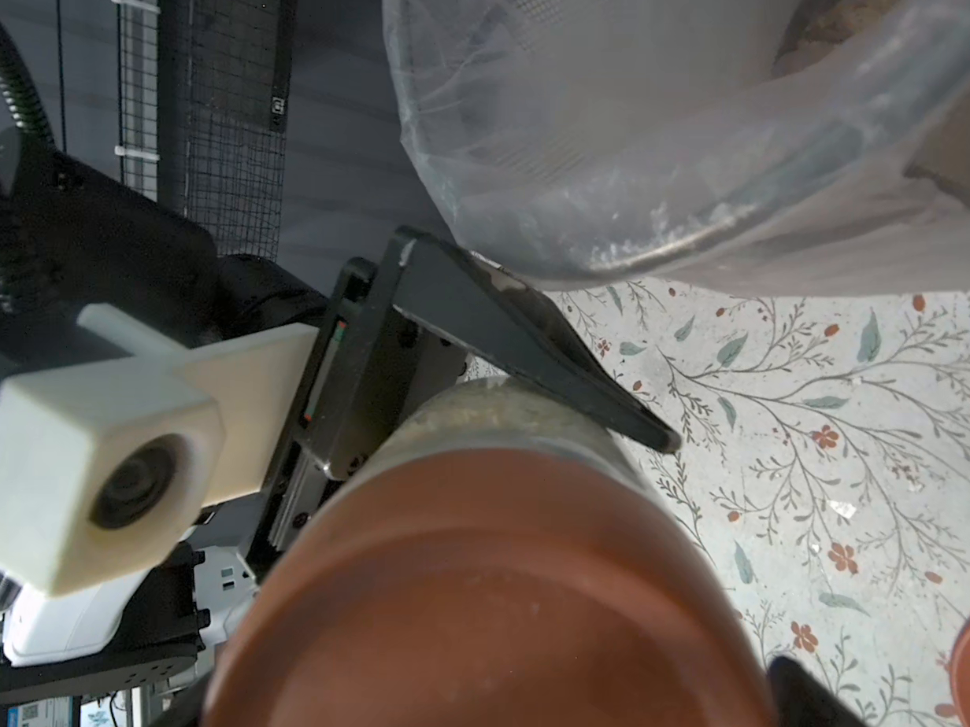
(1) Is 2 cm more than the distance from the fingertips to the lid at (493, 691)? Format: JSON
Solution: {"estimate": false}
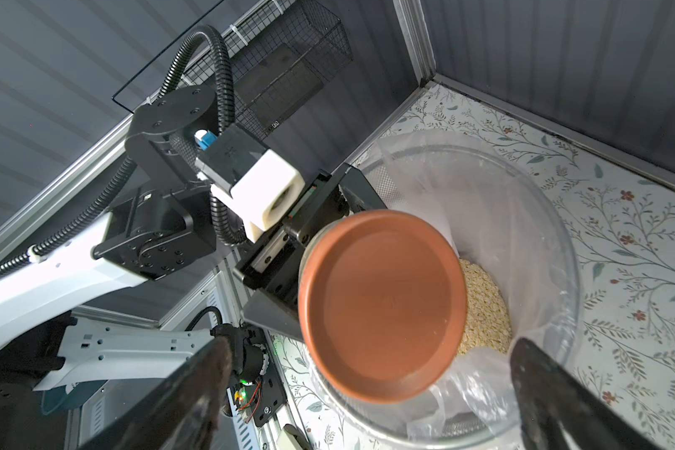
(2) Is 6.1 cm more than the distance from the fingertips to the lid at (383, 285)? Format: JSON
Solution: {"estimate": true}
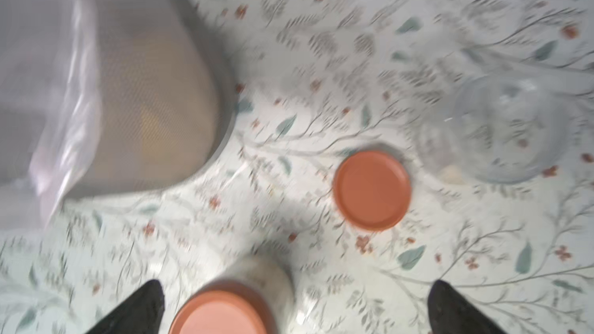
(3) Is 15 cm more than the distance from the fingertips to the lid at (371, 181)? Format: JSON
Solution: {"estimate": false}
